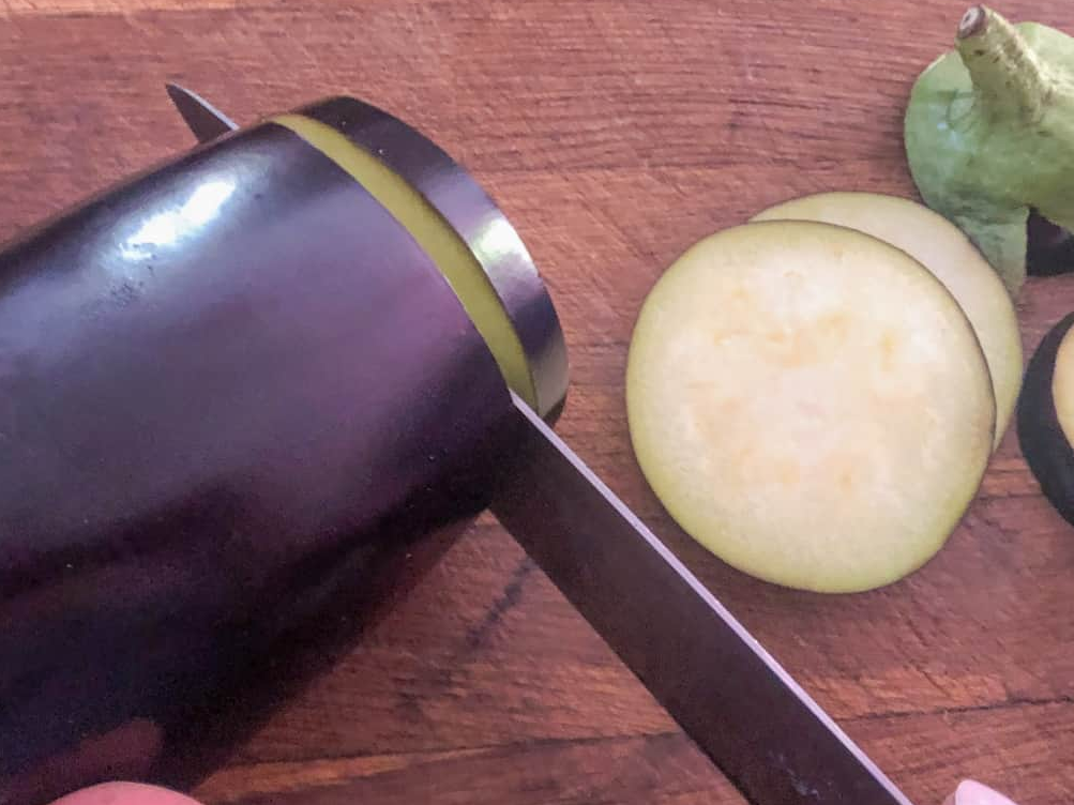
Does a 13 centimetres opening suffice to grasp the round eggplant slice at 808,403 across its width?
=> Yep.
Find the distance between the green eggplant calyx and the camera. Give it in centimeters.
=> ~37.2 centimetres.
Looking at this photo, what's the depth of the round eggplant slice at 808,403 (centimeters)?
=> ~35.4 centimetres.
